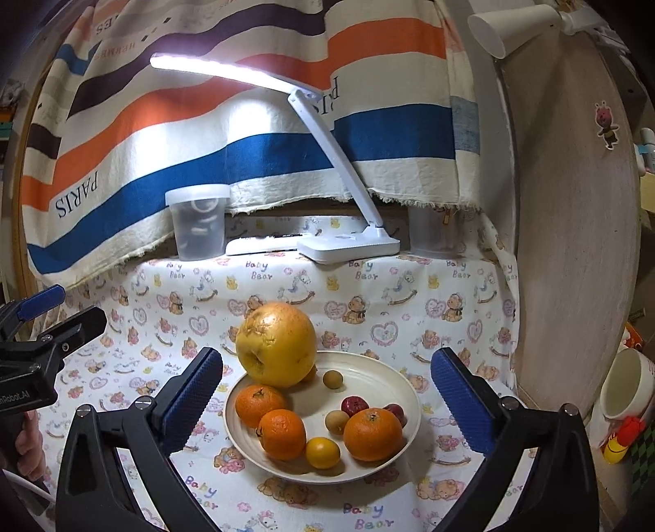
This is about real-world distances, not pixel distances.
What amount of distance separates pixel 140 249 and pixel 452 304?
1.510 feet

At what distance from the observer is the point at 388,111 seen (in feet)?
0.781

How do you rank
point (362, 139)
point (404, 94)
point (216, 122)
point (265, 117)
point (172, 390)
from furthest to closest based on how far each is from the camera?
1. point (216, 122)
2. point (265, 117)
3. point (362, 139)
4. point (404, 94)
5. point (172, 390)

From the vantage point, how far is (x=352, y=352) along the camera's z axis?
32.1cm

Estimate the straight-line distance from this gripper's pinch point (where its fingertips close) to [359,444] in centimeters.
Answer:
10.4

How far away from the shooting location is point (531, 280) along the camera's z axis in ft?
0.817

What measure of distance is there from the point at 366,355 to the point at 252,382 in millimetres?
148

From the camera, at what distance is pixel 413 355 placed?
0.299m

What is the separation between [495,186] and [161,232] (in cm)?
53.9

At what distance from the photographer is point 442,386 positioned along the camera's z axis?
0.302ft

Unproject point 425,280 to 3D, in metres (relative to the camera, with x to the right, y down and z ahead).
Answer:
(0.127, 0.007, 0.309)

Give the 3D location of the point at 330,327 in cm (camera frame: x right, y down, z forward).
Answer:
(0.4, 6.8, 32.2)

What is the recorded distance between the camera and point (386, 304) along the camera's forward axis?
0.315 metres

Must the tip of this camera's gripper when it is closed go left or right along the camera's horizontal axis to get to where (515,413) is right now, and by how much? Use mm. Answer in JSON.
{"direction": "right", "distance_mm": 58}

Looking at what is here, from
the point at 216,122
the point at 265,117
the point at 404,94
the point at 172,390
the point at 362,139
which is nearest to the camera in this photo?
the point at 172,390

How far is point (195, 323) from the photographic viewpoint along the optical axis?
0.334m

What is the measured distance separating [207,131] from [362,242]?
31.8cm

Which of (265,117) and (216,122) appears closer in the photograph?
(265,117)

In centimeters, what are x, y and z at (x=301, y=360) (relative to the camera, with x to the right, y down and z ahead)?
(-2.5, 8.3, 23.7)

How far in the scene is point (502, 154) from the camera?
0.286 meters

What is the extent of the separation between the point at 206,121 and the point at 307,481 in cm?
48.7

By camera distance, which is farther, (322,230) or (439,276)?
(322,230)

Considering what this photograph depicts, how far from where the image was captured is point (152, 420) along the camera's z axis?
0.054m

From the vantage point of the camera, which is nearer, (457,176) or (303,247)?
(457,176)

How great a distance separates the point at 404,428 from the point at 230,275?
0.274 m

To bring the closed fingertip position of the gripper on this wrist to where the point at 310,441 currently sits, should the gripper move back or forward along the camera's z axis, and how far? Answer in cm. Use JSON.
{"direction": "forward", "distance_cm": 4.4}

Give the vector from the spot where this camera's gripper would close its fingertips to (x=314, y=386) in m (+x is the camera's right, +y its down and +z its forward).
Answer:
(-0.017, 0.095, 0.148)
